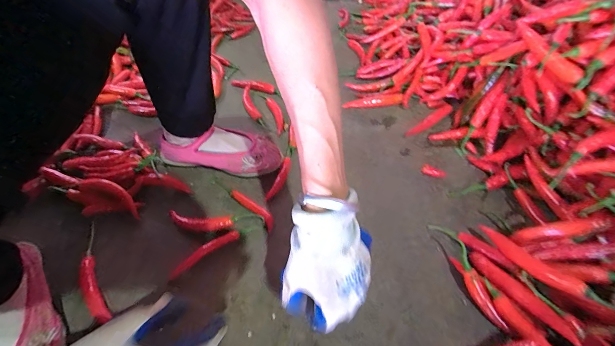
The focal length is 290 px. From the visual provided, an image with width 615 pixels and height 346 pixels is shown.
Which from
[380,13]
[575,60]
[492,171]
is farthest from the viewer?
[380,13]

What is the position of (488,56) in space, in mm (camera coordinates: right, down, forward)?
(340, -218, 551)

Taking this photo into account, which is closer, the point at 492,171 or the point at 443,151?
the point at 492,171

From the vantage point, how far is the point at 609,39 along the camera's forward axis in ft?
1.391

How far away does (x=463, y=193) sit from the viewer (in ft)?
1.659

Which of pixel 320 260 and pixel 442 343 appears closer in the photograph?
pixel 320 260

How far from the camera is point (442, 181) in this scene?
1.710ft

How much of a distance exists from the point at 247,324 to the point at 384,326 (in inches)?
7.00

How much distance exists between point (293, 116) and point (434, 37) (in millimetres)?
594

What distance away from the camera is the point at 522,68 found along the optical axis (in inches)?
19.46

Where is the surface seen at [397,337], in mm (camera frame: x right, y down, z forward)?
(114, 207, 370)

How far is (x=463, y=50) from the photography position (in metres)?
0.601

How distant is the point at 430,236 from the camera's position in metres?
0.455

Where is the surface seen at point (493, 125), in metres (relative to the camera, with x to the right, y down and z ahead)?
(0.342, -0.088, 0.539)

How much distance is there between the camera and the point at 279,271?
43.1cm

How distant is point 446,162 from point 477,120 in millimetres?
97

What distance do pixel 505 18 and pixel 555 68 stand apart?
0.178 metres

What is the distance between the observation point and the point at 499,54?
53.4 centimetres

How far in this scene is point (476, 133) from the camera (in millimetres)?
567

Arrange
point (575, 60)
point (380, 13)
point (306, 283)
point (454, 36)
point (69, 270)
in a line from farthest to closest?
point (380, 13)
point (454, 36)
point (575, 60)
point (306, 283)
point (69, 270)

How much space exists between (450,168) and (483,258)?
185mm

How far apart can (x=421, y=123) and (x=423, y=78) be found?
0.437 ft

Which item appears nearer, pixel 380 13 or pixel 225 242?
pixel 225 242
